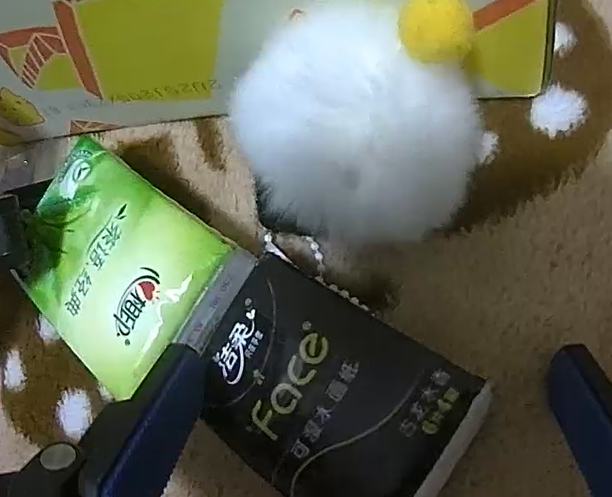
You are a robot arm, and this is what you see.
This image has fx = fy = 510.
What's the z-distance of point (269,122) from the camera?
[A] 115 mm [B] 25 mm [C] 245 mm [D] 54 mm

A

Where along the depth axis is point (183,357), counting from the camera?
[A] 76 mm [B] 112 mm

B

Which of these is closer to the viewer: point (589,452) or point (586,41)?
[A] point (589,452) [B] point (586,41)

A

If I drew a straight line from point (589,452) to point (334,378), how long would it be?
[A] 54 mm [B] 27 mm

A

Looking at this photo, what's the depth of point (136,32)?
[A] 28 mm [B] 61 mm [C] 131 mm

C

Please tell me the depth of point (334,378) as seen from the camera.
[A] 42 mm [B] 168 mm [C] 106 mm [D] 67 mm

C

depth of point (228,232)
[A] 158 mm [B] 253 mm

A

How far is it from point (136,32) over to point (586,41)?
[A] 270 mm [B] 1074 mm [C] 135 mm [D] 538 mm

C

